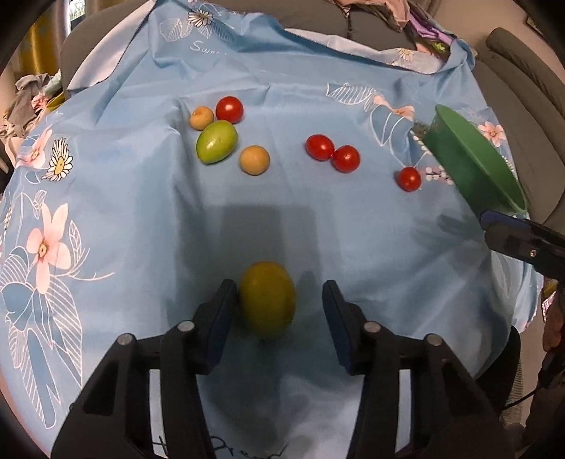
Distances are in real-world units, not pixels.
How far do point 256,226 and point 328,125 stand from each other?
0.561 ft

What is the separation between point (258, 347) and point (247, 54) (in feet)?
1.648

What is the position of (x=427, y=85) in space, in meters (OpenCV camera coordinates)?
(0.453, -0.456, 0.450)

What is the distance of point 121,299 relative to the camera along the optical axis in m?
0.114

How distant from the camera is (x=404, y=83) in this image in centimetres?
36.4

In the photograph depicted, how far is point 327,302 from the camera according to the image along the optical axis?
10.5 cm

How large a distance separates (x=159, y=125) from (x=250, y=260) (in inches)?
5.65

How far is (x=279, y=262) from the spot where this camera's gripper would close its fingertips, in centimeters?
2.4

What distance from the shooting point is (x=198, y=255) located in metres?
0.126

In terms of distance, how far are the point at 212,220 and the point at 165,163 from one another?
2.33 inches

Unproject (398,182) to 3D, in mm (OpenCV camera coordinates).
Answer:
(129, -55, 213)

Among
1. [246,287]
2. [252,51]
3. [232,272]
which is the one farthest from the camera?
[252,51]

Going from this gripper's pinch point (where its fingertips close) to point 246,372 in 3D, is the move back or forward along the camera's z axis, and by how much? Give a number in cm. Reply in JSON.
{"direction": "back", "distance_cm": 3.6}

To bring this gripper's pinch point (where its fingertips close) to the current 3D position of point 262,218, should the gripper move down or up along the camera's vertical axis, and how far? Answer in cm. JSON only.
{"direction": "up", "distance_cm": 4.4}

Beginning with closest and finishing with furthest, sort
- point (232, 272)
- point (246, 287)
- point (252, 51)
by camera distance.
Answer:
point (246, 287)
point (232, 272)
point (252, 51)

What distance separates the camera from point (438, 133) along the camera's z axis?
19.9 centimetres

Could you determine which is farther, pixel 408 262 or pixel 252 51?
pixel 252 51

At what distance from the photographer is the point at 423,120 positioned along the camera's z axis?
13.40 inches

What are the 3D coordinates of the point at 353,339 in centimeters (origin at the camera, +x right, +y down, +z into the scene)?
(2.6, 4.1, 7.2)

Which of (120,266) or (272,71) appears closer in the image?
(120,266)

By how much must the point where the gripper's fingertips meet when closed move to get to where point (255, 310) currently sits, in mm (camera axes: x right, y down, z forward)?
(-15, 7, -23)

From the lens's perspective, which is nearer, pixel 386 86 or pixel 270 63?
pixel 270 63

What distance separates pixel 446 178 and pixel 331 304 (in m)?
0.215

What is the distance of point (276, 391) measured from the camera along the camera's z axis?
0.290 ft

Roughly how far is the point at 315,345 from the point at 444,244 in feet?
0.531

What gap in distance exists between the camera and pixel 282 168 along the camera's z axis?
195 millimetres

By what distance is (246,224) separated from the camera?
0.526ft
